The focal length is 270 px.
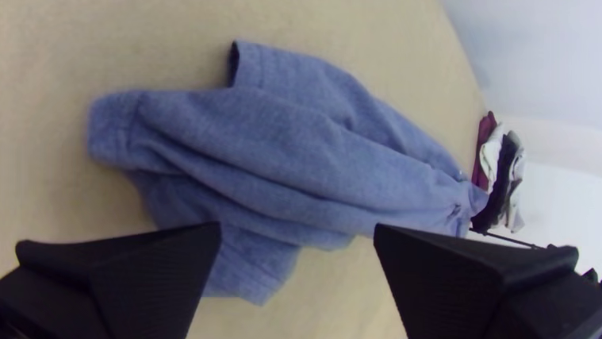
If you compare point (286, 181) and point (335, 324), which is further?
point (335, 324)

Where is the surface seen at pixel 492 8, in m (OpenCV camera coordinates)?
(0.418, -0.344, 0.407)

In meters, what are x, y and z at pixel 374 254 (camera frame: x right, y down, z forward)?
(0.084, 0.097, 0.293)

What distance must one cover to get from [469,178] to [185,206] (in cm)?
70.0

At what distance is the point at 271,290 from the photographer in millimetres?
146

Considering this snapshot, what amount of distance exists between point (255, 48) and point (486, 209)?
78.0 cm

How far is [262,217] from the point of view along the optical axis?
0.446 feet

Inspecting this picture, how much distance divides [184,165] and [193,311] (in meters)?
0.060

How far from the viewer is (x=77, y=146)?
91mm

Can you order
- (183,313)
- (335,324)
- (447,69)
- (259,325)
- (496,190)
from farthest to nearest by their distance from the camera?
(496,190) → (447,69) → (335,324) → (259,325) → (183,313)

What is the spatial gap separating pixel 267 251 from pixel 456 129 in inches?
17.61

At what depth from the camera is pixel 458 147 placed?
0.470m

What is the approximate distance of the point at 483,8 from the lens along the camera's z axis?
0.422 metres

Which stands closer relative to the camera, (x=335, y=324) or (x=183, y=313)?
(x=183, y=313)

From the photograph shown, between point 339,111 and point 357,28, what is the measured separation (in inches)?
3.49

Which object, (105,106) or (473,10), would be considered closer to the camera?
(105,106)

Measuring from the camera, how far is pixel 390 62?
24.6 cm

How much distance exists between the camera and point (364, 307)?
310mm

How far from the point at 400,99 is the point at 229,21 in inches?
7.97

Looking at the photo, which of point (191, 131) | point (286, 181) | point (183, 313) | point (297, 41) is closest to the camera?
point (183, 313)

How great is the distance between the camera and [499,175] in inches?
24.01

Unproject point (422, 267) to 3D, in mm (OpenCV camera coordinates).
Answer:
(37, 30, 75)

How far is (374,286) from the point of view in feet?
1.039
